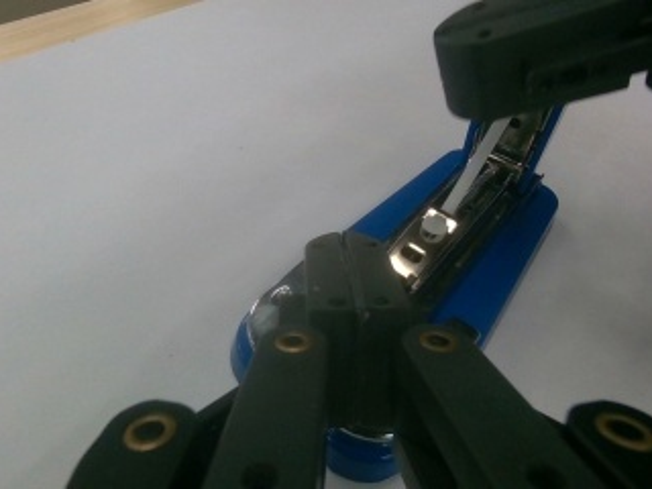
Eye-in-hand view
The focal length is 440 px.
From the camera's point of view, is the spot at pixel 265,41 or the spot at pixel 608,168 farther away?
spot at pixel 265,41
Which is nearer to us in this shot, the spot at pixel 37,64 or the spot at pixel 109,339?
spot at pixel 109,339
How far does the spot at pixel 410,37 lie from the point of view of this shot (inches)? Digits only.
11.4
